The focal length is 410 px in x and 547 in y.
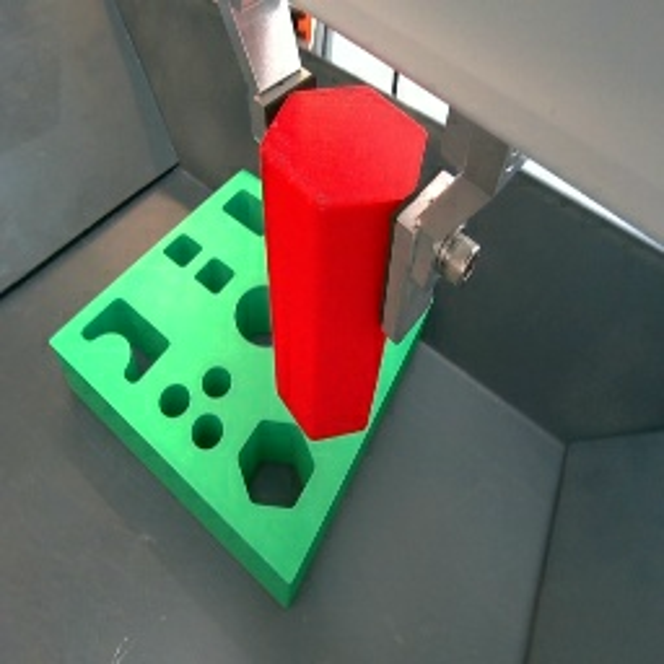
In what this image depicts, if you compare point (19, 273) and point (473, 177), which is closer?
point (473, 177)

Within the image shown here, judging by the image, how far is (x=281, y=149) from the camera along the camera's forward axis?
12.9 centimetres

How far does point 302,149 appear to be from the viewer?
130 mm

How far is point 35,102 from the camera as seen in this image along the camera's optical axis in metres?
0.41

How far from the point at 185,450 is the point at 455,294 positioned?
25.7 centimetres

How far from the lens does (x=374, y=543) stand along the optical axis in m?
0.31

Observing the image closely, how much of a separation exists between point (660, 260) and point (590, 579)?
0.593 feet

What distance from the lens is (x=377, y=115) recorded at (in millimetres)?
142

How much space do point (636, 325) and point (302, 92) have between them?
30.8 cm

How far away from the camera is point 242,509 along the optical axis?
26.2 cm

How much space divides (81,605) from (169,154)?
1.246 ft

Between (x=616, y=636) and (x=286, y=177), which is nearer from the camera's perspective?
(x=286, y=177)

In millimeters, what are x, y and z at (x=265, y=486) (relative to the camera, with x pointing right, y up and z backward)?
(-46, -92, -320)

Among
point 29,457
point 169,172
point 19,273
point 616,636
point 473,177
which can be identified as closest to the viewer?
point 473,177

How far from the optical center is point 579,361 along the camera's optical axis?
0.34 meters

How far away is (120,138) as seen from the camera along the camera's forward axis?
0.46m

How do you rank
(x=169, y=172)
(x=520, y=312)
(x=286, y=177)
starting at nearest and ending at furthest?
(x=286, y=177) → (x=520, y=312) → (x=169, y=172)

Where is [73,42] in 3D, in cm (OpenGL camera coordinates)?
(-27.3, 23.7, -43.7)

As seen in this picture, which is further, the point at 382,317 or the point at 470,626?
the point at 470,626

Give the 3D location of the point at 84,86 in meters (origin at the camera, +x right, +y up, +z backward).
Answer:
(-0.263, 0.201, -0.439)

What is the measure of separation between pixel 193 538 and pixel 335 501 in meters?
0.11

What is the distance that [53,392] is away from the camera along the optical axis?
339 millimetres

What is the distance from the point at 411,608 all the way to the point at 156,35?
50.6cm
